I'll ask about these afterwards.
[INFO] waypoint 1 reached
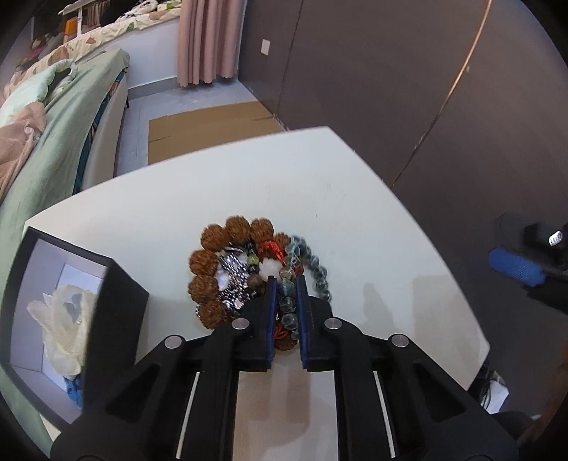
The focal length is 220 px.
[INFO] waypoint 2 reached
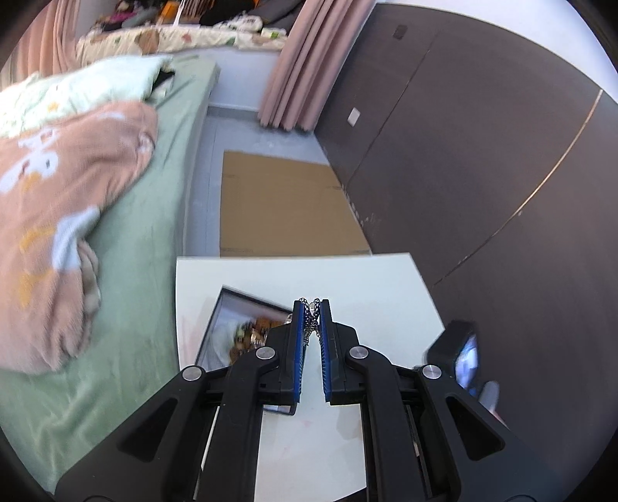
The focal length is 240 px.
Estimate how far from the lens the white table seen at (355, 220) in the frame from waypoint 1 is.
Its depth is about 201 millimeters.
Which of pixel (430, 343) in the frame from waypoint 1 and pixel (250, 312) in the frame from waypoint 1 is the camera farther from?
It would be pixel (430, 343) in the frame from waypoint 1.
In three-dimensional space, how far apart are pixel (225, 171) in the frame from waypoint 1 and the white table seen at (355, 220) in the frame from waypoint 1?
I get 136 millimeters.
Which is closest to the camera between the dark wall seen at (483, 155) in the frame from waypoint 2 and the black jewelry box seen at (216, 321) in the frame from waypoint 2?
Pretty sure it's the black jewelry box.
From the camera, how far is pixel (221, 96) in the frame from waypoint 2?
Pixel (221, 96) in the frame from waypoint 2 sits about 1315 millimeters away.
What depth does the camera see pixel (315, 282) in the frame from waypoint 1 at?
Depth: 159 millimeters.
